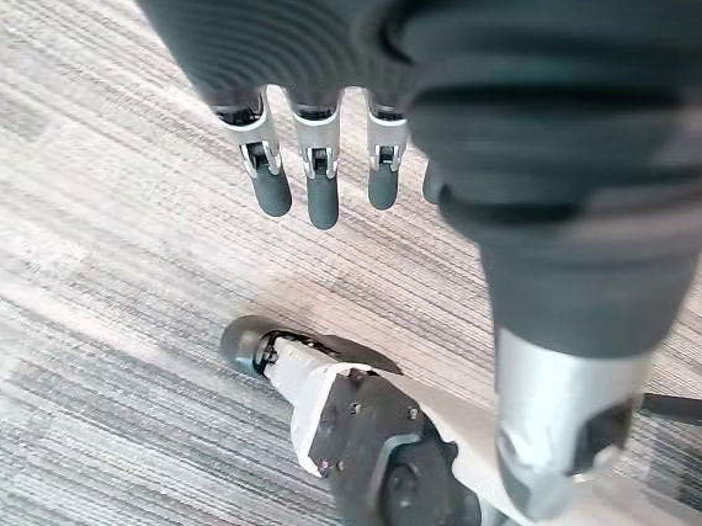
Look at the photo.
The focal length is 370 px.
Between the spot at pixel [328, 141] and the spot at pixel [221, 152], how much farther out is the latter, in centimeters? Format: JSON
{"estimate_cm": 29.5}

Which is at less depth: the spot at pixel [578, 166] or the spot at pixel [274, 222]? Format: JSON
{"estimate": "spot at pixel [578, 166]"}

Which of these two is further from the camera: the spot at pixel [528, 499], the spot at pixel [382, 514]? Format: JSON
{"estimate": "spot at pixel [382, 514]"}

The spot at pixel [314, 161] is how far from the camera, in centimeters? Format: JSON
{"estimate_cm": 15.4}

